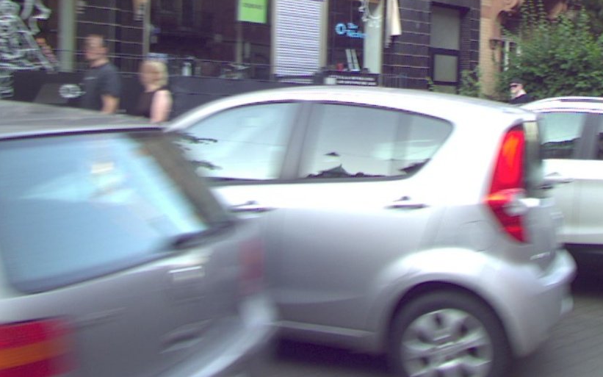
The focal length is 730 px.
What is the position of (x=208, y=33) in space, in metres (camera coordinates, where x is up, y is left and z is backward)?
(3.67, 2.26, -17.85)

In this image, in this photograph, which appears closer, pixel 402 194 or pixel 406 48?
pixel 402 194

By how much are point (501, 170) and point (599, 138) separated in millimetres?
2390

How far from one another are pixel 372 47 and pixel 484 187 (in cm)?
1274

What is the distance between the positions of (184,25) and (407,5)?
5.98 meters

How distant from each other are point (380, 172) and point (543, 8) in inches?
657

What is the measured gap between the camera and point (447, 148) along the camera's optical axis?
381 cm

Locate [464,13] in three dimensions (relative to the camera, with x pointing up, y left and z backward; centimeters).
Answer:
(414, -404, -1750)

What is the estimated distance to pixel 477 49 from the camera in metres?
17.5

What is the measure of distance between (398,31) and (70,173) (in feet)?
45.8

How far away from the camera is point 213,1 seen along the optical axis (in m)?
18.3

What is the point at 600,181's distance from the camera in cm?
564

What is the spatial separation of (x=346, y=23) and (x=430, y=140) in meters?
14.8

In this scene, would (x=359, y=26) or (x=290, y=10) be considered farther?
(x=359, y=26)

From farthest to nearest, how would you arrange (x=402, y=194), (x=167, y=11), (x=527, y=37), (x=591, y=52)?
(x=167, y=11) → (x=527, y=37) → (x=591, y=52) → (x=402, y=194)

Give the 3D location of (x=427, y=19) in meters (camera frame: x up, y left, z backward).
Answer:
(3.73, -2.90, -16.34)

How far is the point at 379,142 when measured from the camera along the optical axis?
13.3 ft

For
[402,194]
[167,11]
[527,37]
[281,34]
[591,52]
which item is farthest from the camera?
[167,11]

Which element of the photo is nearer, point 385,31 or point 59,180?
point 59,180

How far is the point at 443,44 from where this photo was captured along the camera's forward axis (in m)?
17.2

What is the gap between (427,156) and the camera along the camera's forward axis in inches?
151

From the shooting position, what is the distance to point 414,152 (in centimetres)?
387

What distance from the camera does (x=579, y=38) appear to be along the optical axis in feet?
62.8
